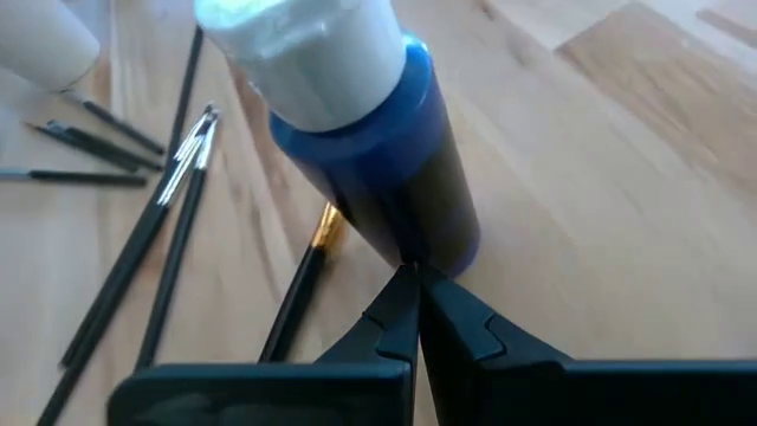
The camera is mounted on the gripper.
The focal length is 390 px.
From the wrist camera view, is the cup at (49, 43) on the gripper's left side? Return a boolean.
True

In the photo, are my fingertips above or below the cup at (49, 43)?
In the photo, the fingertips are below the cup at (49, 43).

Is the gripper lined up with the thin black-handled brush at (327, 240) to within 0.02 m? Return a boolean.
False

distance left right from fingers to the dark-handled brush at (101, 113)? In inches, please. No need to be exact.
8 in left.

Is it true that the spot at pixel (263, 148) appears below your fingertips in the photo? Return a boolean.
False.

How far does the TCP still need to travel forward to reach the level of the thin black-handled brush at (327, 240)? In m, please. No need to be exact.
Roughly 0.04 m ahead of the tips.

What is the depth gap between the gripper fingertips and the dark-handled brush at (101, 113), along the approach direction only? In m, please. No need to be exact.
Still 0.16 m.

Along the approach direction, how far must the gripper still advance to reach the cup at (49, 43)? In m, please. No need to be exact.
That'd be 0.20 m.

